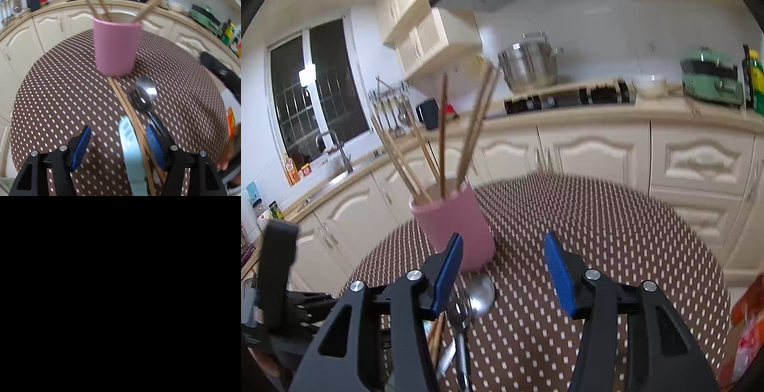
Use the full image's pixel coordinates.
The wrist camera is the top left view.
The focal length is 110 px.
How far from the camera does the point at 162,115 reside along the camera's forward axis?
0.172 meters

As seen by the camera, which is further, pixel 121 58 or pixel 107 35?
pixel 121 58

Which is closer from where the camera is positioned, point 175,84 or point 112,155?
point 112,155

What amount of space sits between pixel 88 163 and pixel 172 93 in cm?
19.8

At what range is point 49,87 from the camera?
175 mm

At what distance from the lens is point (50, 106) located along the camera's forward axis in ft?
0.513

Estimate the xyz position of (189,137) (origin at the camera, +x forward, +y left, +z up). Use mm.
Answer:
(154, -127, -71)

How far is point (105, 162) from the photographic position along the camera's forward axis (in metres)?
0.126

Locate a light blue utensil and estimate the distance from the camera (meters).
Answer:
(133, 150), 0.137 meters

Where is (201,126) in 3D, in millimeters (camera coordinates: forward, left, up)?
(167, -169, -57)

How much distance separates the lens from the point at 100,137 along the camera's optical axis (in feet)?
0.470

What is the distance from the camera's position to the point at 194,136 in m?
0.155

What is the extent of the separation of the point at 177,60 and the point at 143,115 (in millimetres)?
217

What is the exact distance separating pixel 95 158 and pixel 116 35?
0.173 meters

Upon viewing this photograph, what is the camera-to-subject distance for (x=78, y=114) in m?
0.157

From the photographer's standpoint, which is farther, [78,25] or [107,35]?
[78,25]

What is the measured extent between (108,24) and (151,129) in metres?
0.140

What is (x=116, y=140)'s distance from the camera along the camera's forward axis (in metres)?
0.143

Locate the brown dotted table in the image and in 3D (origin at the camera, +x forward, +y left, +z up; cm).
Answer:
[57,88], at (17.6, 12.1, 1.9)

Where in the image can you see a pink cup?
(117, 49)
